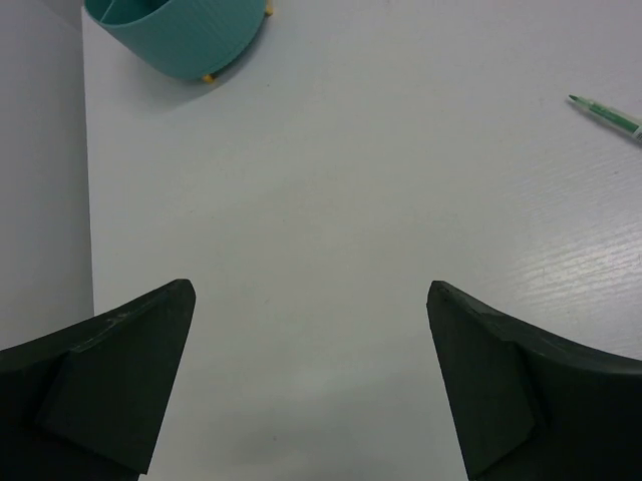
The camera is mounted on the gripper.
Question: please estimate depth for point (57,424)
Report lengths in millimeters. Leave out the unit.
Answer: 75

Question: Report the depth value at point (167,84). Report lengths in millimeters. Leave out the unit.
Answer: 410

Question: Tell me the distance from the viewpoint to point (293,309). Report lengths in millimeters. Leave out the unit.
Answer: 300

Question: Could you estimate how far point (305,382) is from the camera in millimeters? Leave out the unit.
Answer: 284

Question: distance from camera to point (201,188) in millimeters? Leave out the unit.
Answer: 361

